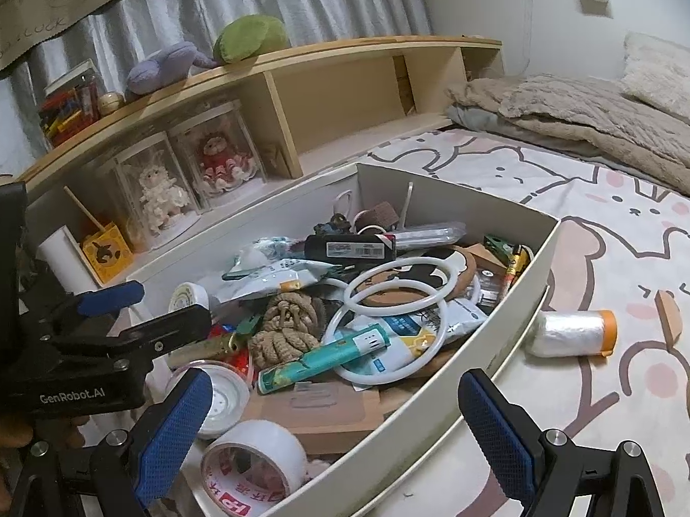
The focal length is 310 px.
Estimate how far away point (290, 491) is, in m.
0.105
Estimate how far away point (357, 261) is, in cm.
26.4
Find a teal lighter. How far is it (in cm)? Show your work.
Location: (372, 338)
Endpoints: (258, 385), (386, 333)
Size in pixels = √((386 - 258)² + (385 - 333)²) = 138 px
True size ≈ 8.0 cm
Depth = focal length · true size / size in pixels = 310 · 8.0 / 138 = 18.0 cm
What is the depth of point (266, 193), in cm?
61.3
